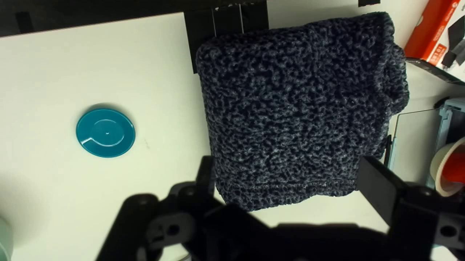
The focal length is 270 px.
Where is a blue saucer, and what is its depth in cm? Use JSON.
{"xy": [105, 133], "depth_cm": 49.0}
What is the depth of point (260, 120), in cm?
40.6
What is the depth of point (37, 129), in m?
0.470
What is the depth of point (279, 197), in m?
0.470
